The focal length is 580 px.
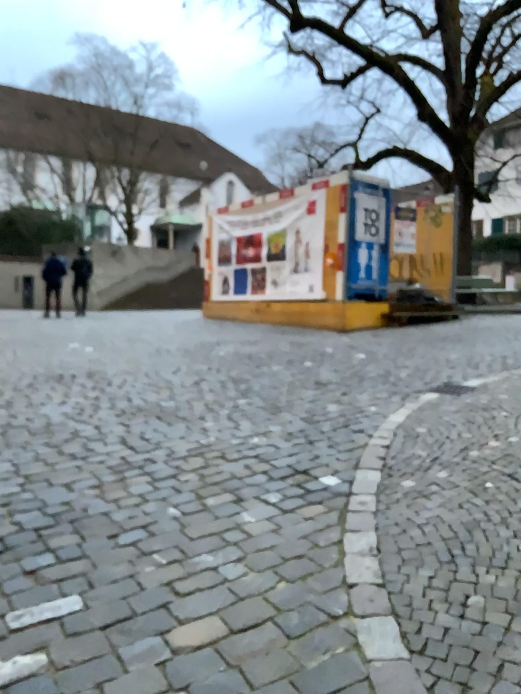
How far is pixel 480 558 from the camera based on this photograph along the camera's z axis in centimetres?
253

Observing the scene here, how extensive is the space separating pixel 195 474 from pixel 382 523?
47.7 inches

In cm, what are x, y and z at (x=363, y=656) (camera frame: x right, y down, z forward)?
(35, 107, 197)

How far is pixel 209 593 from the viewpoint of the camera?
7.56ft

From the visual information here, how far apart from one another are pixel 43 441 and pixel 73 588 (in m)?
2.05

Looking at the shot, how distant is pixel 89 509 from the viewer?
3055 millimetres

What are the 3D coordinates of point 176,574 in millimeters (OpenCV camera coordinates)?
(-345, 980, 2432)

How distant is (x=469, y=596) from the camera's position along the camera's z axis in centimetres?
227

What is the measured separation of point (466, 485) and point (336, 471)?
76 cm

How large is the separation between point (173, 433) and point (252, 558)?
1.93 m

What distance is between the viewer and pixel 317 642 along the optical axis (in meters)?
2.03

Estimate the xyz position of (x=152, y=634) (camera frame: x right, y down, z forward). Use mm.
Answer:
(-375, 1031, 2041)

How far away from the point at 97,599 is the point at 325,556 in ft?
3.27

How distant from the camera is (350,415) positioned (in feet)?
15.9

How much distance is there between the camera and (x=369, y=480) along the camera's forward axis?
3469 mm

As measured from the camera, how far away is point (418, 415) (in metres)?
4.75

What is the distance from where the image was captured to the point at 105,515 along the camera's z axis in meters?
2.99
